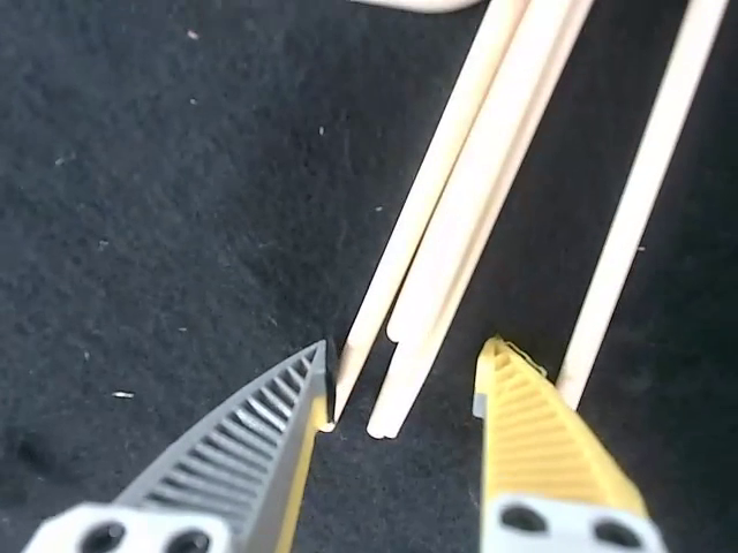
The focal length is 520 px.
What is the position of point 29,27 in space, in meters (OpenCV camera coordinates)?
(-0.067, -0.050, 0.107)

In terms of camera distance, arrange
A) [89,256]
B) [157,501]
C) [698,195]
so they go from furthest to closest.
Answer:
[89,256], [698,195], [157,501]

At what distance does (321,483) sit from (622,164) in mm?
100

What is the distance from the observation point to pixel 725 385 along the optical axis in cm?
11.1

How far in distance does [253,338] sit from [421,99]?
0.211 feet

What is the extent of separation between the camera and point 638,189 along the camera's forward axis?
0.334 ft

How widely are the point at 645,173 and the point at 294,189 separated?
69mm

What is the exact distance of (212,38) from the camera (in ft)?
0.34

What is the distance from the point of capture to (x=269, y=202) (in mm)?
112

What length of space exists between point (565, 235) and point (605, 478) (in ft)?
0.15

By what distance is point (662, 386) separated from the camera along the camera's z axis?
0.372 feet

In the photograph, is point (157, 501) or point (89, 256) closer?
point (157, 501)

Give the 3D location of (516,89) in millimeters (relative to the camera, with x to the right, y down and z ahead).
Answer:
(29, -33, 96)

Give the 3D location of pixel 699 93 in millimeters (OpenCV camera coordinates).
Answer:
(62, -32, 95)

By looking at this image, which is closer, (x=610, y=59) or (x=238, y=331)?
(x=610, y=59)

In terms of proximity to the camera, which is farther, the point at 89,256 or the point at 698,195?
the point at 89,256

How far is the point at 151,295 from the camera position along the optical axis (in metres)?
0.12

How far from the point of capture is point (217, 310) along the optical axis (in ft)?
0.40

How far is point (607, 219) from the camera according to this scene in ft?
0.34

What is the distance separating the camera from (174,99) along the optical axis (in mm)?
108

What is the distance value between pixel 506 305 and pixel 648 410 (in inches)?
1.56

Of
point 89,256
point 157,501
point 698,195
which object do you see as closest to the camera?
point 157,501
